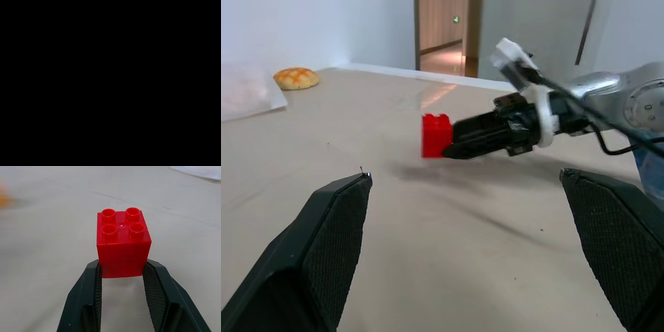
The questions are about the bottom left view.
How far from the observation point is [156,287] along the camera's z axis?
0.227 feet

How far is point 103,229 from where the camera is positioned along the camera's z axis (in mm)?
79

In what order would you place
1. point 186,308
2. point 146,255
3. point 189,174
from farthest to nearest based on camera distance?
1. point 189,174
2. point 146,255
3. point 186,308

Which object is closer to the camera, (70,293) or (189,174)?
(70,293)

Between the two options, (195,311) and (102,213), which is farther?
(102,213)

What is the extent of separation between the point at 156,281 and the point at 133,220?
39 mm

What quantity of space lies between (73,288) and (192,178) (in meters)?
0.388

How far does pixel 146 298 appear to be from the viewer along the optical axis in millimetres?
83

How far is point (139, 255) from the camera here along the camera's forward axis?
3.26 inches

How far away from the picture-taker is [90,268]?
0.257ft

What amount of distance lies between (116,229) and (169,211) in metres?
0.177

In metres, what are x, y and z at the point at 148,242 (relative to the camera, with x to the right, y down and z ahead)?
(0.022, -0.003, 0.076)

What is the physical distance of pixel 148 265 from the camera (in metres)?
0.083

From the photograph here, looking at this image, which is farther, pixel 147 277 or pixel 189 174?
pixel 189 174

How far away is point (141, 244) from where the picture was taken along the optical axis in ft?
0.252

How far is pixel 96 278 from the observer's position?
0.235 feet

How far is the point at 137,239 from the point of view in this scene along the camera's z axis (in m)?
0.078

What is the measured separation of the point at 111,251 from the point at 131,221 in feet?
0.076

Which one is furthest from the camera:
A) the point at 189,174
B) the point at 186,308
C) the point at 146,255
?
the point at 189,174

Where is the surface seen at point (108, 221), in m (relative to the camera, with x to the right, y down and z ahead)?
(-0.001, -0.017, 0.086)

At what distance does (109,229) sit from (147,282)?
4.0cm

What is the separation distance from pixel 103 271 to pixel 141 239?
0.106ft

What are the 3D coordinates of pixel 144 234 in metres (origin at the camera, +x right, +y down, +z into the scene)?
(0.021, -0.009, 0.080)
